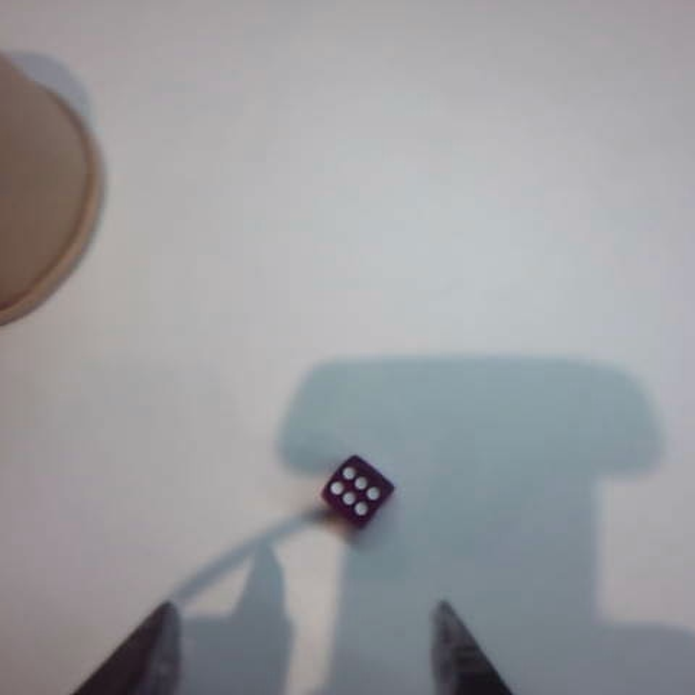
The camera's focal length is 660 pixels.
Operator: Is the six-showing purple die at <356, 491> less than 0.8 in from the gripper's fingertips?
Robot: no
